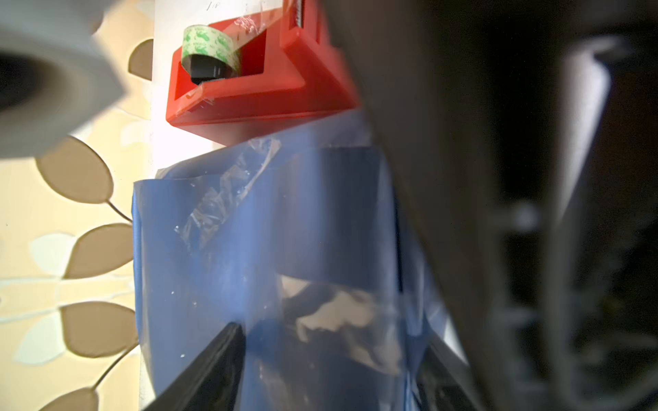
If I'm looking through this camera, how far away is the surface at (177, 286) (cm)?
around 12.3 cm
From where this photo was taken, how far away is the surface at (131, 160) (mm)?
around 394 mm
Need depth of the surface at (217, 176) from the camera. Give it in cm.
around 11.6 cm
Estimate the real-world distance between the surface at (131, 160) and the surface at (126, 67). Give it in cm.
around 16.6 cm
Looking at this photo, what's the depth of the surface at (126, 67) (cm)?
around 41.7 cm
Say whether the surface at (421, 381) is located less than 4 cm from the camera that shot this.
no
